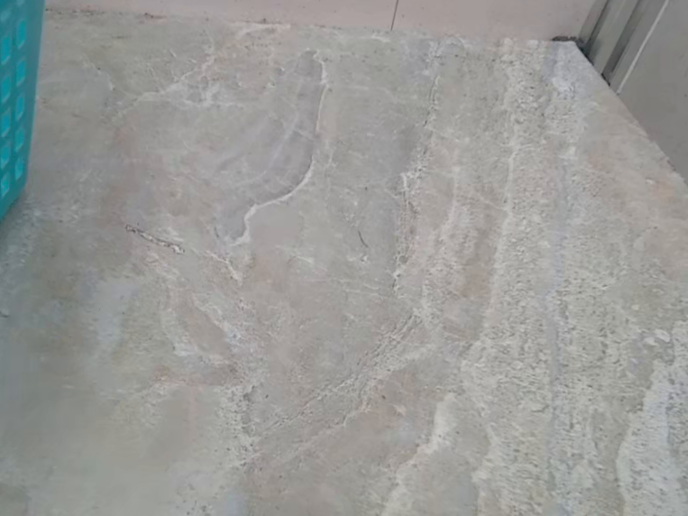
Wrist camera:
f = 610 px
camera-to-point at column 655, row 153 distance: 14.5 inches.
distance the point at column 185, row 307 to the point at column 575, row 460: 5.9 inches.
depth order the point at column 575, row 460 vs the point at column 460, row 64 - farther: The point at column 460, row 64.
front-most of the point at column 270, row 506, the point at column 130, row 103: The point at column 270, row 506.
camera-to-point at column 134, row 483 distance: 7.0 inches.
the point at column 185, row 307 camera depth: 9.0 inches.
Euclidean distance the point at column 655, row 153 to the point at column 460, row 64: 4.9 inches.
